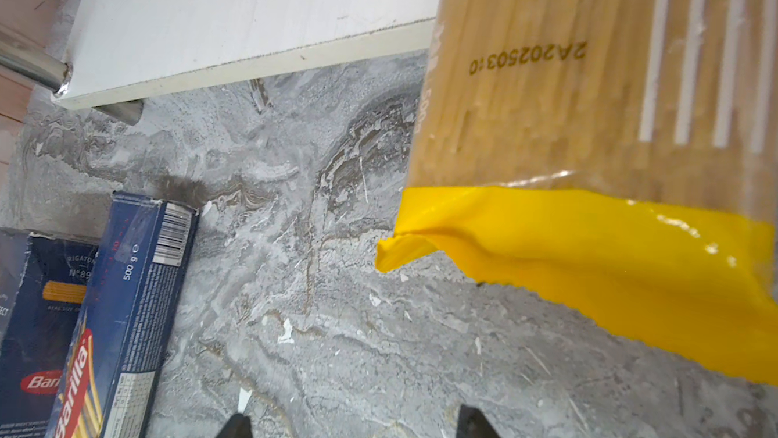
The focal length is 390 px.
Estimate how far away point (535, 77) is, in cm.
9.2
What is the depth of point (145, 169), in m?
0.360
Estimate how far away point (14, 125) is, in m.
0.639
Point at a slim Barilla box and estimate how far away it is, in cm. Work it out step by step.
Location: (124, 325)
Edge pixels: (64, 376), (151, 398)
Span in the image = sqrt((151 - 64)^2 + (398 - 376)^2) = 90 px
Physical span ≈ 6.0 cm
Depth = focal length * physical span / span in the image = 390 * 6.0 / 90 = 26.0 cm
